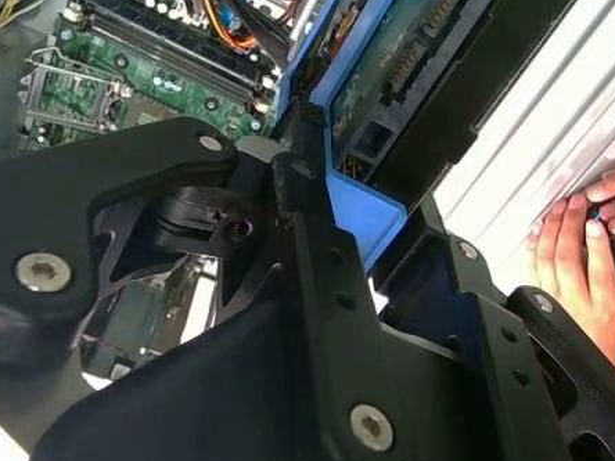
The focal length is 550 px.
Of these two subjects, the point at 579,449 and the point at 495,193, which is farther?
the point at 495,193

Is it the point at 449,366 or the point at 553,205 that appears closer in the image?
the point at 449,366

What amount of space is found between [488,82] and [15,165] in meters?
0.09

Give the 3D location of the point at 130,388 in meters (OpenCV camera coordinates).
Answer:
(-0.021, 0.019, 0.067)

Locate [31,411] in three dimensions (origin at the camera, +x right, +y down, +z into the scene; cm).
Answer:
(-3.3, 2.1, 6.7)

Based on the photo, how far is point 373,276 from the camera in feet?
0.45

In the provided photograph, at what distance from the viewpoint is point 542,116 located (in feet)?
1.50

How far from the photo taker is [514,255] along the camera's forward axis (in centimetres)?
54.4

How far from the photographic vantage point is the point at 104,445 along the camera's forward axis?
0.198 ft

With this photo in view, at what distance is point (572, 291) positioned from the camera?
501 mm

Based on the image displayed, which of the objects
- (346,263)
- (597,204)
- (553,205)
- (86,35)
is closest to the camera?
(346,263)

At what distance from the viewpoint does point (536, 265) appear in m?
0.52

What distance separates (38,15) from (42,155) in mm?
393

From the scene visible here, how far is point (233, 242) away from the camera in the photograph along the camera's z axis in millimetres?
114

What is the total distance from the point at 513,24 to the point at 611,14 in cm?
38.0

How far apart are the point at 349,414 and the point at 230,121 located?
40.0 centimetres

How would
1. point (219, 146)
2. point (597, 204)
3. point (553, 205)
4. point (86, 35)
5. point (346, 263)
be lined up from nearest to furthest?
point (346, 263) → point (219, 146) → point (86, 35) → point (597, 204) → point (553, 205)

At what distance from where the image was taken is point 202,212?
0.367 feet

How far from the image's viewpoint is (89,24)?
39.3 cm

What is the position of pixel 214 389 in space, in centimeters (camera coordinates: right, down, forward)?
(-1.2, 2.0, 7.2)

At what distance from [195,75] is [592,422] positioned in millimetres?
379

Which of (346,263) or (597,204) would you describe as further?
(597,204)

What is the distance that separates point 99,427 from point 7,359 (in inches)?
0.64
